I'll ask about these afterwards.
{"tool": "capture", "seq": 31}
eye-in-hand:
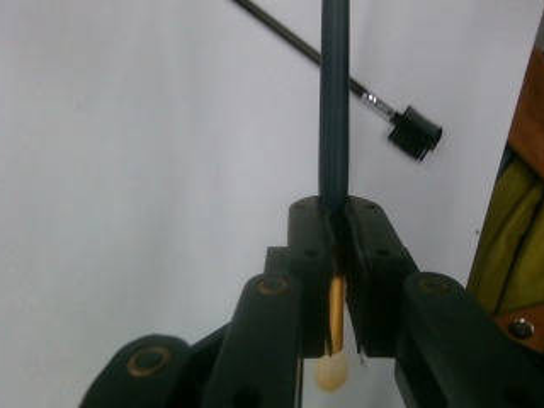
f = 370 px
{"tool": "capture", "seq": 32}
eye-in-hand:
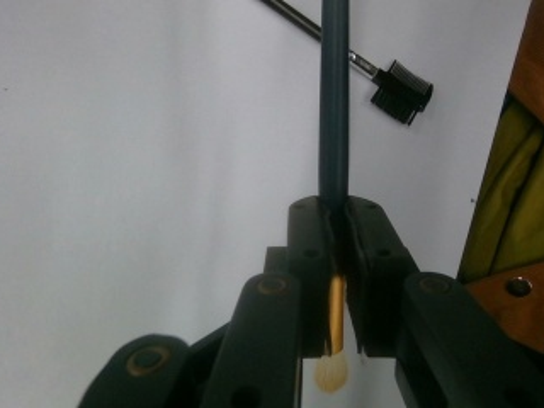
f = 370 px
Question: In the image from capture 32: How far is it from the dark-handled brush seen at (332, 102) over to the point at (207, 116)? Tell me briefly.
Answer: Roughly 89 millimeters in a straight line.

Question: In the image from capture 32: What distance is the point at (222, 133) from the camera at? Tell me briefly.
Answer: Depth: 174 millimeters.

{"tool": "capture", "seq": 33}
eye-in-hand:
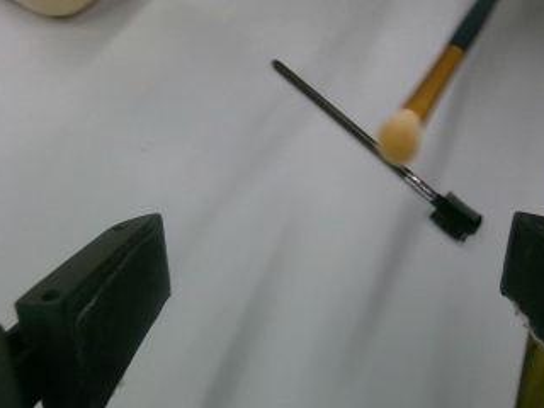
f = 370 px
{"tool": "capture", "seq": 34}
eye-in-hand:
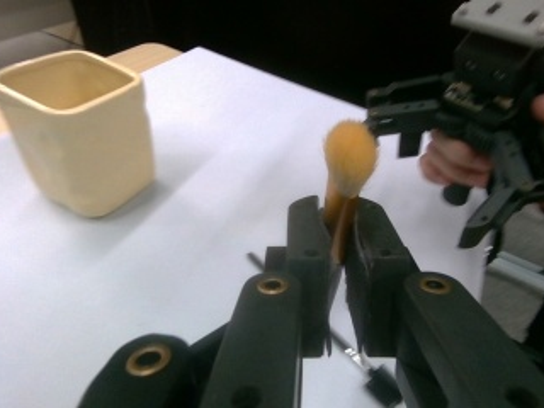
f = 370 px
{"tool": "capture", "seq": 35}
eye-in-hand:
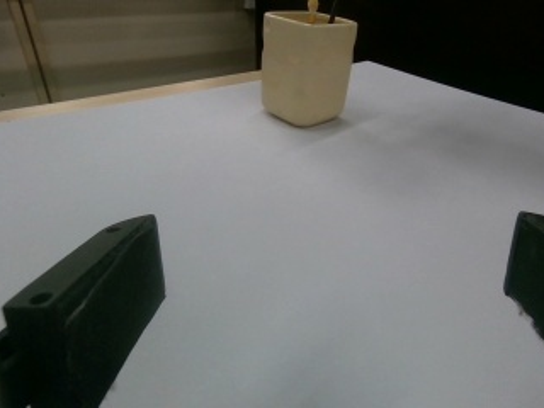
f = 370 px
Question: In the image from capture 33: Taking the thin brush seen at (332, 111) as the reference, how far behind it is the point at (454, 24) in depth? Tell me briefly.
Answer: Looks like 46 millimeters.

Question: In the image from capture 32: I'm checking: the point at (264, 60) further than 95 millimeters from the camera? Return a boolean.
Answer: True

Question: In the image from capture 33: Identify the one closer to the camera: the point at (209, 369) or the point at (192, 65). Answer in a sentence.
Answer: The point at (209, 369) is nearer the lens.

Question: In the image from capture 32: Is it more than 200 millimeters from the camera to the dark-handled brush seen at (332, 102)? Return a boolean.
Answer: False

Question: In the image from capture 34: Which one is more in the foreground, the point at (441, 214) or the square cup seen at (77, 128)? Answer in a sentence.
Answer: It's the square cup seen at (77, 128).

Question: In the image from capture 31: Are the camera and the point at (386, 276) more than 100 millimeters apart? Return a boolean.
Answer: False

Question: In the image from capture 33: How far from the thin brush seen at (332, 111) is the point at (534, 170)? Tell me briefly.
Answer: About 134 millimeters, straight-line.

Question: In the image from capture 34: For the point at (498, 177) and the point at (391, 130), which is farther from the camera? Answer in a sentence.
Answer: It's the point at (391, 130).

